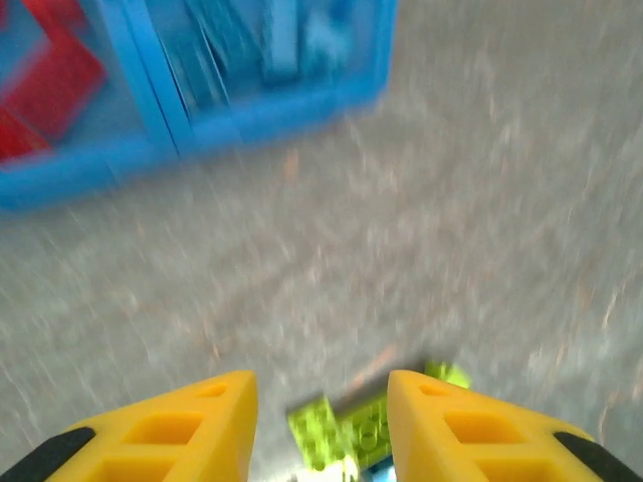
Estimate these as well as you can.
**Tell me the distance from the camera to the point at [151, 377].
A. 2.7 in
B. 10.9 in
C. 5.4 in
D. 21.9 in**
B

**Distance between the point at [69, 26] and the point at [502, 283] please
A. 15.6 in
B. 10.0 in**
A

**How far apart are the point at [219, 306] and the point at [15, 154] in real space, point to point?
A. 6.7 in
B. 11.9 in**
A

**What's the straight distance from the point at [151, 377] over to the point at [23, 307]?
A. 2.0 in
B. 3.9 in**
B

